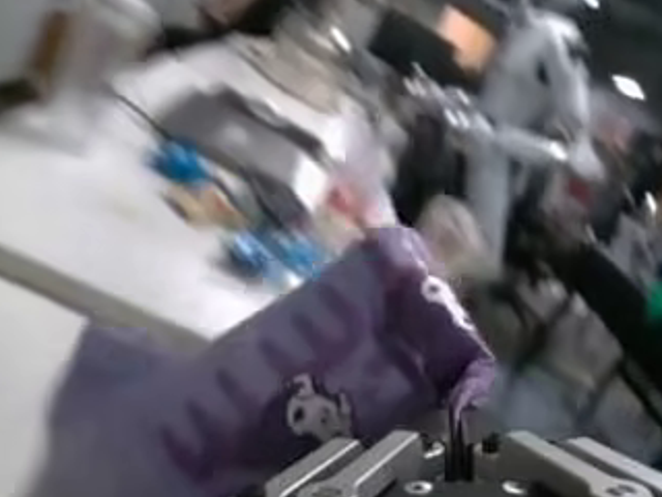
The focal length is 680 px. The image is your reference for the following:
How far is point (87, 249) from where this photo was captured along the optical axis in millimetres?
673

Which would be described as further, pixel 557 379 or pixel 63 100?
pixel 557 379

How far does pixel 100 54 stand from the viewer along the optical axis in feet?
2.69

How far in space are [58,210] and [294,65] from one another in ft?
5.01

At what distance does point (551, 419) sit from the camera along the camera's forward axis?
308.4cm

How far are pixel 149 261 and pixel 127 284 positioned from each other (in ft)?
0.22

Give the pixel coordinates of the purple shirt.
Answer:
(267,392)

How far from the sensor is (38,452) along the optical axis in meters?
0.43

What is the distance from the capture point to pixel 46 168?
2.586ft

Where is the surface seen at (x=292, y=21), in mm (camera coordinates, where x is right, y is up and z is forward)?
(-111, 710, 2178)

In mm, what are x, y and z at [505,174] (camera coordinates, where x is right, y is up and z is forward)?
(589, 244, 2231)

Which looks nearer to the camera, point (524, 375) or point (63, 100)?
point (63, 100)

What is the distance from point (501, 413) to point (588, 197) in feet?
9.87

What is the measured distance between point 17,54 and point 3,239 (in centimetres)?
255.7

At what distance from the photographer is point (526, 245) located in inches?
151.88

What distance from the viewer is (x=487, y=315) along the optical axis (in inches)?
154.33

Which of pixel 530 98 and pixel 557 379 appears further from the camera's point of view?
pixel 557 379

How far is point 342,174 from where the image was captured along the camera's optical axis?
0.81m
